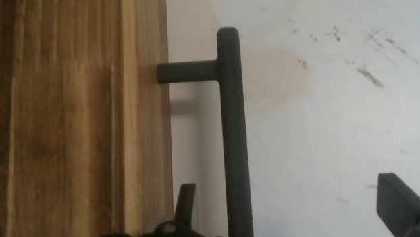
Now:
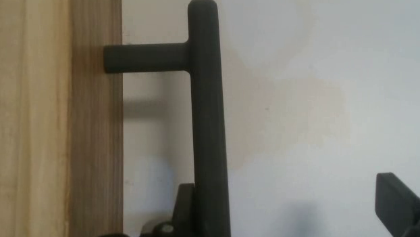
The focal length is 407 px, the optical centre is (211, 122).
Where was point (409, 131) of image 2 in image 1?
out of view
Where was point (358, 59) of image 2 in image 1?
out of view
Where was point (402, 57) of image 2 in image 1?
out of view
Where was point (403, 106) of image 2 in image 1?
out of view
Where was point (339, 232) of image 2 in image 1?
out of view
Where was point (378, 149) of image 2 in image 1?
out of view
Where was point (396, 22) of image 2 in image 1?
out of view
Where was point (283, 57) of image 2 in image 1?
out of view
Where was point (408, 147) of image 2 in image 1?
out of view
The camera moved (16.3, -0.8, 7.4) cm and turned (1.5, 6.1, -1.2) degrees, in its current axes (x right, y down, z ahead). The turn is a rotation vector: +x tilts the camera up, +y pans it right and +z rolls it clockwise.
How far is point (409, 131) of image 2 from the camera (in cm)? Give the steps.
In image 1: out of view, so can't triangulate
Depth: about 26.7 cm
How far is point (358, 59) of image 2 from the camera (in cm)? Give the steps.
In image 1: out of view, so can't triangulate
Depth: about 27.6 cm
